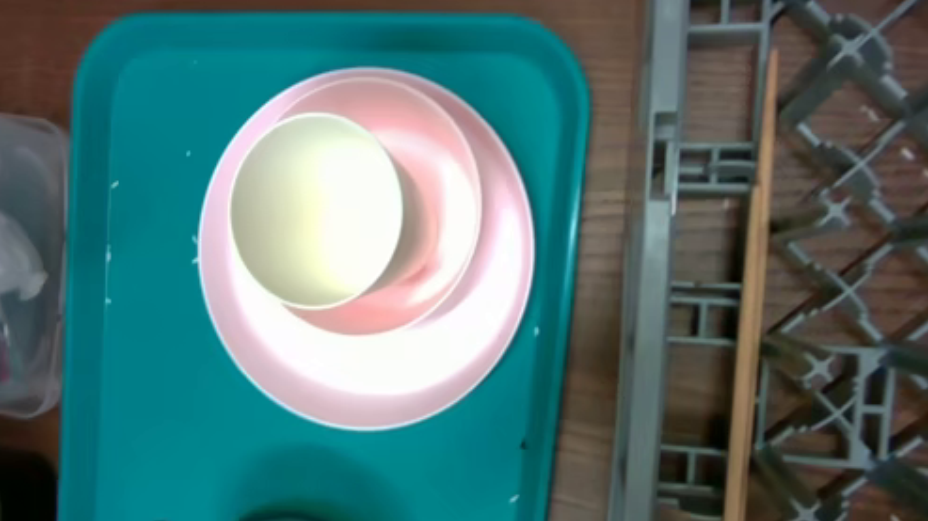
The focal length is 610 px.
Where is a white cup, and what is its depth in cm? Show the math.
Position in the image: (315, 198)
Edges: (317, 113), (317, 309)
Size in the image = 309 − 113 = 196 px
Actual size ≈ 7.7 cm
Distance from the camera = focal length × actual size / size in the image = 610 × 7.7 / 196 = 24.0 cm
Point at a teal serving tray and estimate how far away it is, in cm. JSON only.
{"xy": [189, 456], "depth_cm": 37.1}
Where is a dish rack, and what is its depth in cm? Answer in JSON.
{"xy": [917, 448], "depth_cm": 27.1}
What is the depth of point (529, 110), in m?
0.31
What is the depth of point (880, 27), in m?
0.26
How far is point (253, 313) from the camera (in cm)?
34.5
